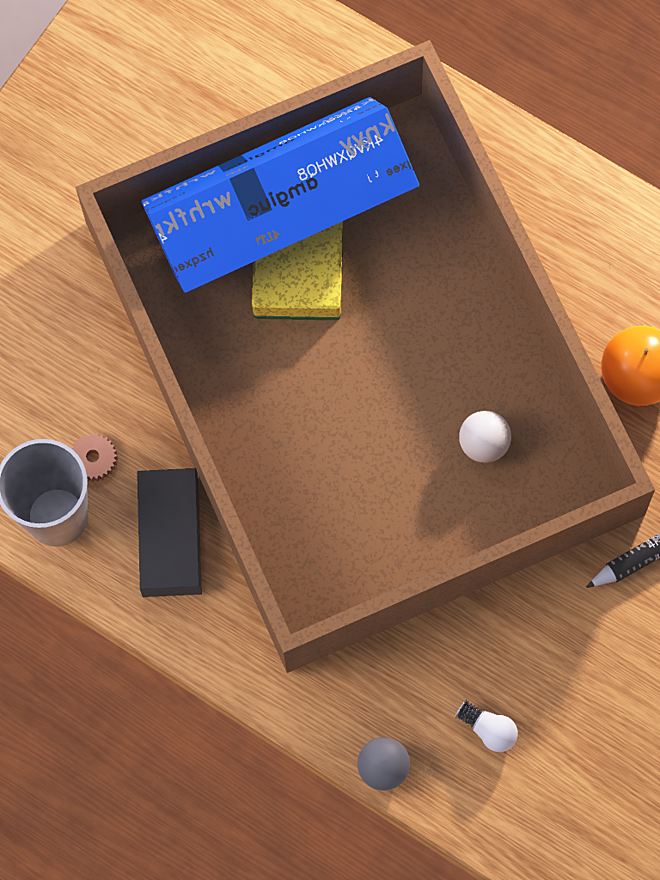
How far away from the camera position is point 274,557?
1.92m

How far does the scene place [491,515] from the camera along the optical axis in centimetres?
192.7

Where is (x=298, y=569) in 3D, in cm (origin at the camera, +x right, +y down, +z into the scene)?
(-2.4, 9.9, 191.8)

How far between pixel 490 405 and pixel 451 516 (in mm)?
95

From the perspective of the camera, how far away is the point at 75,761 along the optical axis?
270.8cm

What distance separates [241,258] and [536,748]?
43.1cm

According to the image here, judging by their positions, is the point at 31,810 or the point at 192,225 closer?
the point at 192,225

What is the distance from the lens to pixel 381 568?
1.92m

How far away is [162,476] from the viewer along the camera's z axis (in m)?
1.92

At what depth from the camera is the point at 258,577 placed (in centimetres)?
184.2

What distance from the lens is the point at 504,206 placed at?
1923 millimetres

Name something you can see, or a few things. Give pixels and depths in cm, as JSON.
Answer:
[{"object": "bulb", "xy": [489, 727], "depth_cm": 185.8}, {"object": "box", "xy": [280, 192], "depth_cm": 189.5}]

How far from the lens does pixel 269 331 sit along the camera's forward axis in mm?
1973

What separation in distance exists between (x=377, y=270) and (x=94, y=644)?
2.916 feet

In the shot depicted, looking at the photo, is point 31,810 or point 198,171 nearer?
point 198,171

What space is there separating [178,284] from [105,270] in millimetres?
60

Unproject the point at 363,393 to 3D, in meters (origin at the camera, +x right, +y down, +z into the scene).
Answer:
(0.026, -0.036, 1.957)

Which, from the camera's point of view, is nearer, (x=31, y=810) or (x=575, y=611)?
(x=575, y=611)
